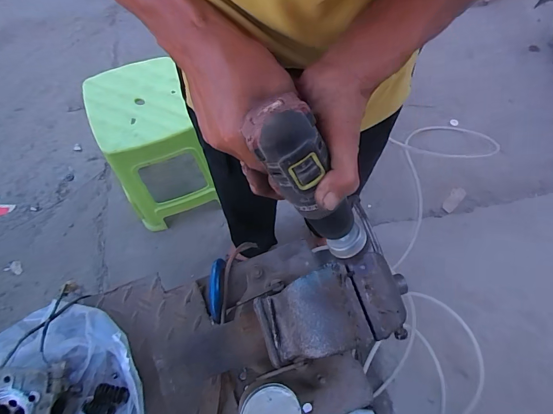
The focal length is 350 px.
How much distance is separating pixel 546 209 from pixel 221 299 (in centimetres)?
138.5

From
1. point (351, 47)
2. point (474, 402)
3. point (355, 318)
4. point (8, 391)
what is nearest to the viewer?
point (351, 47)

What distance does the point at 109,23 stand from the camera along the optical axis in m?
1.709

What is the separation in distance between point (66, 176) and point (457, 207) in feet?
4.942

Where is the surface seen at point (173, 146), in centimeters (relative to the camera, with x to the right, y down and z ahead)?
(-27.7, -16.2, 96.9)

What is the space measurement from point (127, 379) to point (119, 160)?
63.2 centimetres

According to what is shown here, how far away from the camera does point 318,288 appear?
395mm

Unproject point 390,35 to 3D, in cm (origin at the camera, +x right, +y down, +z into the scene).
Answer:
(9.5, -14.1, 28.9)

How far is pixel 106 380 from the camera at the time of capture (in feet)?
1.648

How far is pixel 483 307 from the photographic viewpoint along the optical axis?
1.072 meters

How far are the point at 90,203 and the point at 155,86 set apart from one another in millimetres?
575

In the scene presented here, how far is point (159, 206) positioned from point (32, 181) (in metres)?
0.575

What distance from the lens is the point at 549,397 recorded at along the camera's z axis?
0.916 m

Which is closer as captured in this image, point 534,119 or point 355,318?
point 355,318

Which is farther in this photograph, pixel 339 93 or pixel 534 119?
pixel 534 119

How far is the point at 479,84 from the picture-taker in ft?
5.130

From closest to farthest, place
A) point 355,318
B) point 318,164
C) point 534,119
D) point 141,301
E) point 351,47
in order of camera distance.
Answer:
point 318,164, point 351,47, point 355,318, point 141,301, point 534,119

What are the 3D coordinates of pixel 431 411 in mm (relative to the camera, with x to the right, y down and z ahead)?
(421, 554, 908)

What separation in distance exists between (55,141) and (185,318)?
1229 millimetres

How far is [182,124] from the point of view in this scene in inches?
38.65

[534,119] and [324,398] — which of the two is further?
[534,119]

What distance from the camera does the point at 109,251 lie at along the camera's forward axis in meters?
1.251

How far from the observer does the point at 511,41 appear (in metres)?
1.622
